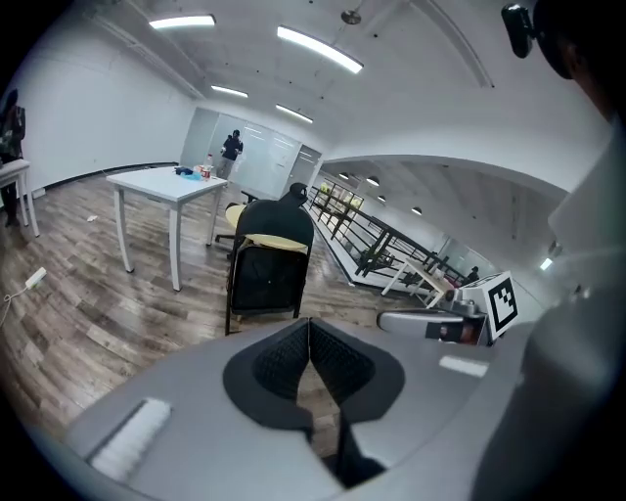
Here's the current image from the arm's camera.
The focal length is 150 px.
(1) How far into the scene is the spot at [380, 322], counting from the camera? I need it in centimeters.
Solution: 16.3 centimeters
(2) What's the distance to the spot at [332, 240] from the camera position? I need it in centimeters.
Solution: 334.5 centimeters
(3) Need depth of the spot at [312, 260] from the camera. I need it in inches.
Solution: 92.1 inches
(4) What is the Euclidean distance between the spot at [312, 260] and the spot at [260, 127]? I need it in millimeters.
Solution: 5217 millimeters
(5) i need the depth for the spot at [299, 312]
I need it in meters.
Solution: 1.316 meters
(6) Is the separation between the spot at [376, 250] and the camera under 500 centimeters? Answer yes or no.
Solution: yes
